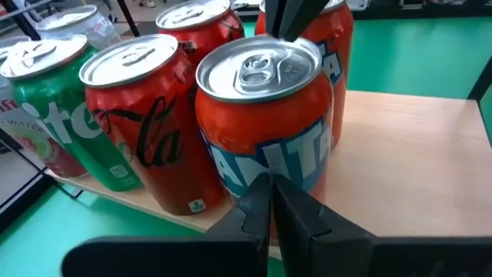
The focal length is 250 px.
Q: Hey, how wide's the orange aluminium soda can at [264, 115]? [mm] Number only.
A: 58
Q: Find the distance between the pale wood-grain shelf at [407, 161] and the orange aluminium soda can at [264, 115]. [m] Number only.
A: 0.166
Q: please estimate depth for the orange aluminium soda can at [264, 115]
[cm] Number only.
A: 9.3
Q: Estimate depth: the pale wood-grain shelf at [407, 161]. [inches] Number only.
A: 7.9
